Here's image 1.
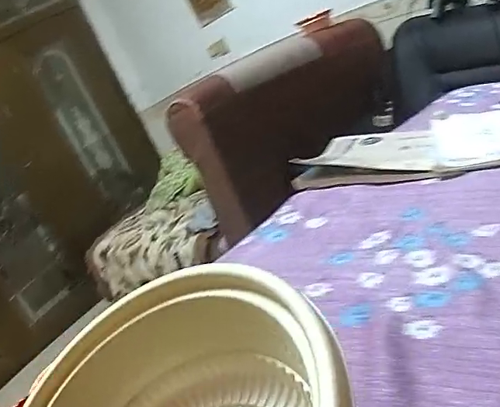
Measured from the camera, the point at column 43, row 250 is 2.86m away.
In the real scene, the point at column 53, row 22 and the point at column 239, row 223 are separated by 2.46m, point to point.
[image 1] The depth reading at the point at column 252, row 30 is 2.37m.
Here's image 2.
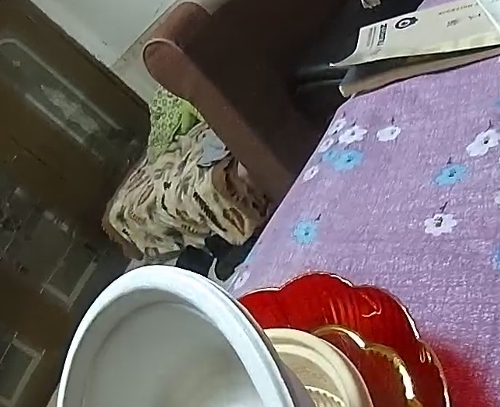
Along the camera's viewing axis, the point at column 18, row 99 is 2.77m out.
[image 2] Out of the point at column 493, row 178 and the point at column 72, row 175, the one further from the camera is the point at column 72, row 175.
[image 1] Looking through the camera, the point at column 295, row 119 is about 1.56m away.
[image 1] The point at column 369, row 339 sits 0.26m from the camera.
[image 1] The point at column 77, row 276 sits 2.98m from the camera.
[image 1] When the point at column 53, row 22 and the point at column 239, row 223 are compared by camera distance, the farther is the point at column 53, row 22.
